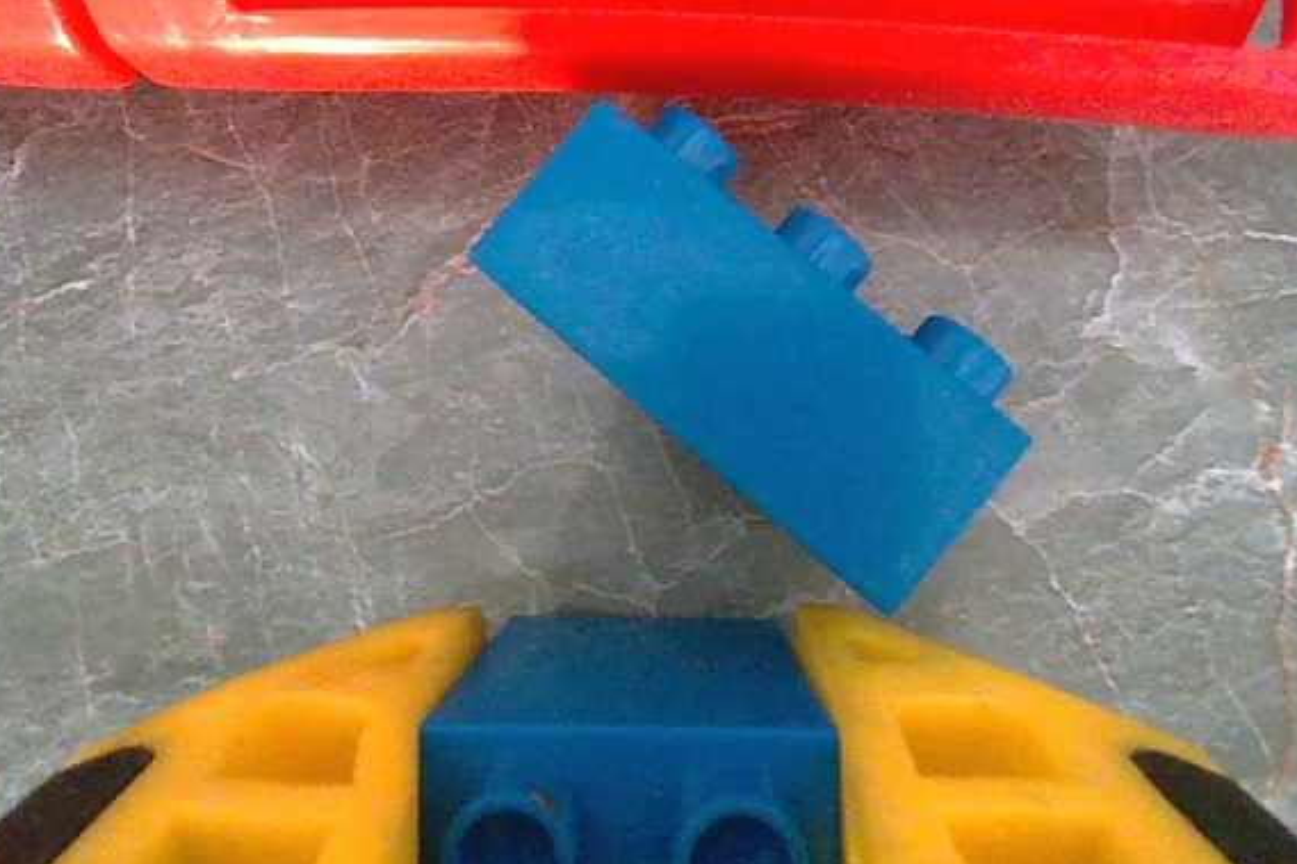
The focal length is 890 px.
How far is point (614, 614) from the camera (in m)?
0.106
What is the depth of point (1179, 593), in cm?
9.9
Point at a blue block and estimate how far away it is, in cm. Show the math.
Position in the image: (627, 714)
Opposite edges: (422, 744), (837, 744)
Apparent size = 837 − 422 = 415 px
Real size ≈ 3.2 cm
Depth = focal length × real size / apparent size = 890 × 3.2 / 415 = 6.9 cm
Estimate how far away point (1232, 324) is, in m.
0.102
